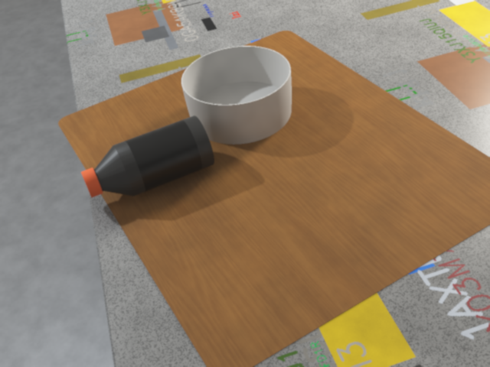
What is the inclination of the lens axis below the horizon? 42 degrees
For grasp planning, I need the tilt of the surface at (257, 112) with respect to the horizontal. 89 degrees
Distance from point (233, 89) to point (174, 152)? 188 mm
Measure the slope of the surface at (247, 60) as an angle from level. 88 degrees
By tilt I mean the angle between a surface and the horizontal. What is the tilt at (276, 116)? 87 degrees
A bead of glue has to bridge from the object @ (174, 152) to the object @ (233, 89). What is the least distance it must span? 16 mm
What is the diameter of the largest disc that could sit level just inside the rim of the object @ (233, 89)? 131 mm
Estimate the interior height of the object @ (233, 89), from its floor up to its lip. 52 mm
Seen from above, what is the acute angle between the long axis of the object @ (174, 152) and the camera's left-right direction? 26 degrees
